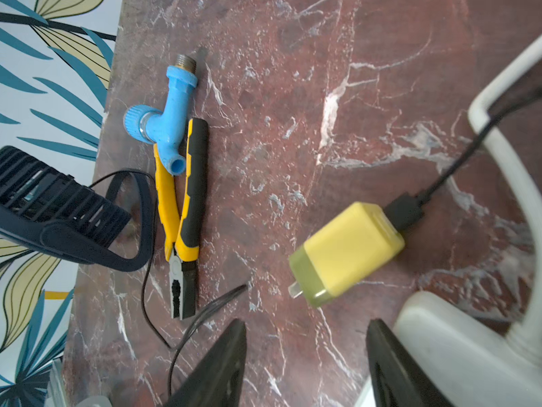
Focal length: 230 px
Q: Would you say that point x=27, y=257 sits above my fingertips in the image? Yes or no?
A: yes
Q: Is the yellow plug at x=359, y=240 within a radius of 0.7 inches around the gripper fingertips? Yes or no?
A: no
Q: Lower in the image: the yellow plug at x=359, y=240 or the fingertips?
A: the fingertips
